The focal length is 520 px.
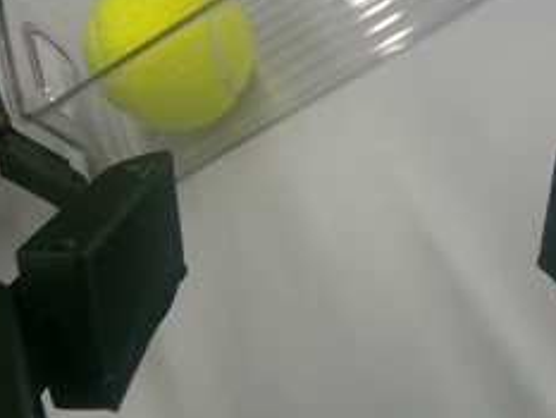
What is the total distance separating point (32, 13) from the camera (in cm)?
23.9

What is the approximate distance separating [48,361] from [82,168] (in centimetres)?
15.9

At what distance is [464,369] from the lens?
6.66 inches

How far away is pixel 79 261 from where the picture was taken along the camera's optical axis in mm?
70

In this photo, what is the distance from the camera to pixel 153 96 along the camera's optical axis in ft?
0.671

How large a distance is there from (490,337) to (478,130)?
81 mm

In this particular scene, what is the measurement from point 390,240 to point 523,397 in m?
0.070

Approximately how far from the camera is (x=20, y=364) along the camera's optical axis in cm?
6.2

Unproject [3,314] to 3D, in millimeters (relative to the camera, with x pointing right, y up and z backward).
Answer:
(-35, -13, -70)

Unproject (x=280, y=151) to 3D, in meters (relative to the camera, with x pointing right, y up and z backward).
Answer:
(0.002, 0.025, -0.230)

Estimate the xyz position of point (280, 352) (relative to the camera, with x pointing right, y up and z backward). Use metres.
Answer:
(0.001, -0.053, -0.196)

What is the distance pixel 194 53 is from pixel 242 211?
6.9 centimetres

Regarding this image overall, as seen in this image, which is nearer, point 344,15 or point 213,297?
point 213,297

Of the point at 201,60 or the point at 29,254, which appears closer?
the point at 29,254

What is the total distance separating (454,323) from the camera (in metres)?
0.176

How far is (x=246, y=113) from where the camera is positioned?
0.243 meters

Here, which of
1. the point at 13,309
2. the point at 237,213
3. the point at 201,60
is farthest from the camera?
the point at 237,213

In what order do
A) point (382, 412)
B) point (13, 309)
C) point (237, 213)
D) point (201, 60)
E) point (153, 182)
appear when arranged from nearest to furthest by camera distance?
1. point (13, 309)
2. point (153, 182)
3. point (382, 412)
4. point (201, 60)
5. point (237, 213)

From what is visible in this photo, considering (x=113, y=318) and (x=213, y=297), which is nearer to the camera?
(x=113, y=318)

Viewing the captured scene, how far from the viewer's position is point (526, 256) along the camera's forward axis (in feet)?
0.574

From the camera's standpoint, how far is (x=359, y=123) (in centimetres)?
22.1

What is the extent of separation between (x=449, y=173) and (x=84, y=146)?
0.484 ft

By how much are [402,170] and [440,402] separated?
0.287 feet
